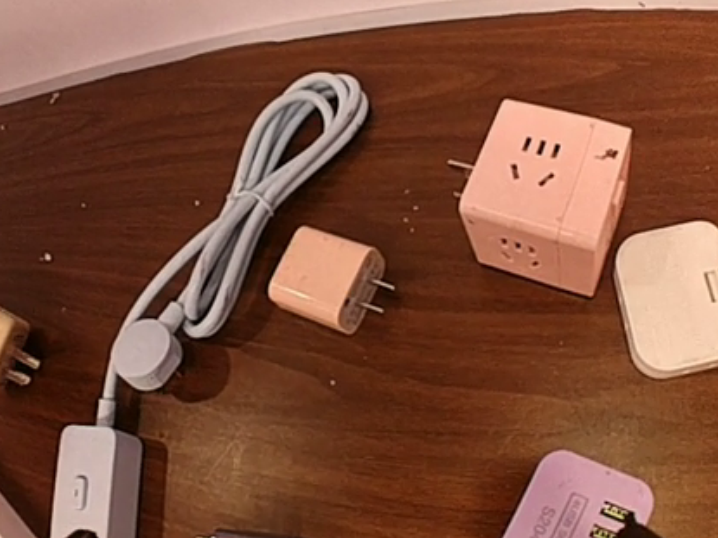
Operator: Which is the closer of the two, point x=601, y=500 or point x=210, y=179?
Robot: Point x=601, y=500
Operator: Which is the closer of the two, point x=511, y=225 or point x=83, y=185?
Robot: Point x=511, y=225
Operator: Which is the closer of the two, point x=18, y=355 or point x=570, y=315?
Robot: Point x=570, y=315
Operator: I'd like the distance from the camera to point x=211, y=459.
Robot: About 28.9 cm
